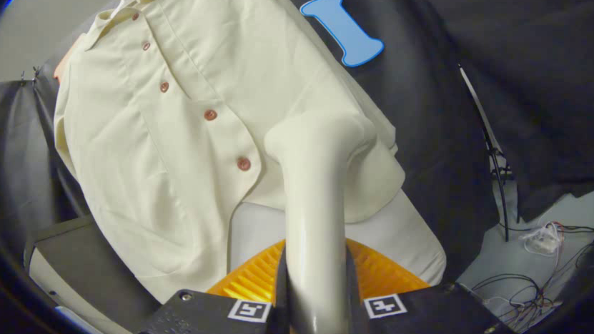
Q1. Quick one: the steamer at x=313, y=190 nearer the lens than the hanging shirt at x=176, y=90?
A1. yes

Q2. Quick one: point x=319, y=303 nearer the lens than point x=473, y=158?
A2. yes

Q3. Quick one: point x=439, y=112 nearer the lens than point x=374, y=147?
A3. no

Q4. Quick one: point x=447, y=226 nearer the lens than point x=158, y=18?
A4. no

